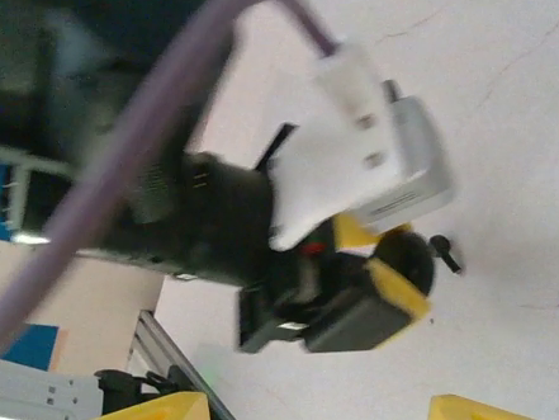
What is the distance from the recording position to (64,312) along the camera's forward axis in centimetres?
82.0

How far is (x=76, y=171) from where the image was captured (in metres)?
0.17

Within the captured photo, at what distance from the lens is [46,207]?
18.3 centimetres

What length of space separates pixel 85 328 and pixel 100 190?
798mm

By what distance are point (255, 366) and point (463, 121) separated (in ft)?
1.06

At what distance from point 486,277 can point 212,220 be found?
0.19 metres

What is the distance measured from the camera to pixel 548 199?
284mm

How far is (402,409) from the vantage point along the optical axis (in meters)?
0.34

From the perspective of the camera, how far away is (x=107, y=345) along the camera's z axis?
2.824 ft

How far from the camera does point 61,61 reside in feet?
0.47

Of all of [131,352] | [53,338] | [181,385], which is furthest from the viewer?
[131,352]

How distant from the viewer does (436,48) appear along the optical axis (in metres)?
0.40

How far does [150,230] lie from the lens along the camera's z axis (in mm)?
197

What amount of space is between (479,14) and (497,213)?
15.9cm

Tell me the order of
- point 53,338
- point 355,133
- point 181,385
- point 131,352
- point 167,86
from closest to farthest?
point 167,86, point 355,133, point 181,385, point 53,338, point 131,352

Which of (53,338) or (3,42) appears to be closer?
(3,42)

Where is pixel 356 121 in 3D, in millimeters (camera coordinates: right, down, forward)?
(30, -34, 190)

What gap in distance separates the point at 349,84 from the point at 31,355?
799 mm

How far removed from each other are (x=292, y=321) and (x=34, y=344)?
72.7 cm

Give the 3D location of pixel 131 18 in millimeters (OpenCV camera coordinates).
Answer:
(-39, -51, 137)

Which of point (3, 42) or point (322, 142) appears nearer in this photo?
point (3, 42)

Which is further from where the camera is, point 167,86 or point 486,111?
point 486,111

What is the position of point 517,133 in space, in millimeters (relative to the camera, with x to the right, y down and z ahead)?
(154, -49, 313)
